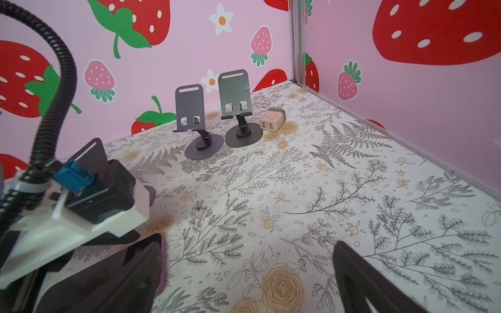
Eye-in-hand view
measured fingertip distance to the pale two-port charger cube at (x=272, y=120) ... 11.2 inches
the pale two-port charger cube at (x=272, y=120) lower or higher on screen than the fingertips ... higher
